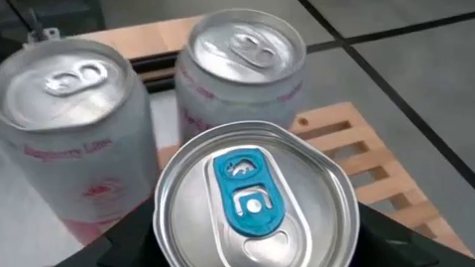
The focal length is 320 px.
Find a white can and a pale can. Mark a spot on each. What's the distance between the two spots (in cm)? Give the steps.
White can: pixel (67, 95), depth: about 12.2 cm
Pale can: pixel (257, 218), depth: about 8.2 cm
Gap across the image: about 7.8 cm
Depth gap = 12.2 - 8.2 = 4.0 cm
Distance = sqrt(gap across the image^2 + depth gap^2) = sqrt(7.8^2 + 4.0^2) = 8.8 cm
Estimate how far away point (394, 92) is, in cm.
172.8
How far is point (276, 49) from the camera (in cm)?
14.9
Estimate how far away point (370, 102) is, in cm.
166.2
